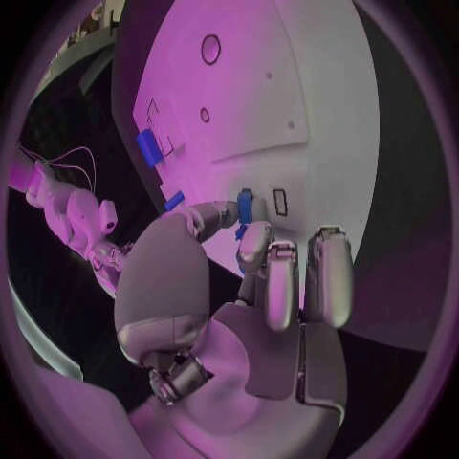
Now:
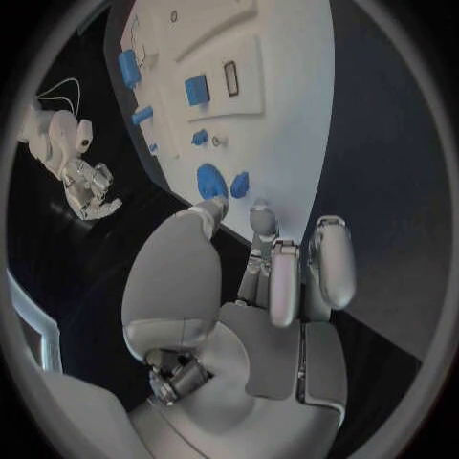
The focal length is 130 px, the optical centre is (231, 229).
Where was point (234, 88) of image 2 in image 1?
[282, 207]
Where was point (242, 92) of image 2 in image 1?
[290, 211]
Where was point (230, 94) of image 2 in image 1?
[278, 210]
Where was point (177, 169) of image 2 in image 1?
[209, 243]
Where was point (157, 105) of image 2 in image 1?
[185, 190]
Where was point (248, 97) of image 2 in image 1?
[296, 216]
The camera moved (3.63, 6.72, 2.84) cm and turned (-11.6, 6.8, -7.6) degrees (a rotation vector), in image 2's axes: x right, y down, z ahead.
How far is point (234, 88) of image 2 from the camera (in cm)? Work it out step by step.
In image 1: (282, 207)
Lens distortion: too large to triangulate
Estimated depth ≈ 9.2 cm
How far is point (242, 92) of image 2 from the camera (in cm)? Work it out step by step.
In image 1: (290, 211)
Lens distortion: too large to triangulate
Estimated depth ≈ 9.1 cm
